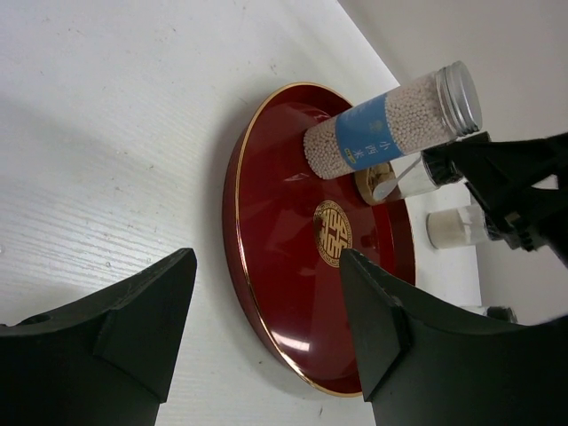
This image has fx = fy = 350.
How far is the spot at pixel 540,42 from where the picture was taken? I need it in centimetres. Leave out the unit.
51.7
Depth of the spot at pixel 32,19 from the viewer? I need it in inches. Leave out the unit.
7.5
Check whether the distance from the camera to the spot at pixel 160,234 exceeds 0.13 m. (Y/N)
Y.
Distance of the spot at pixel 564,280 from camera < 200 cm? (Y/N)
Y.
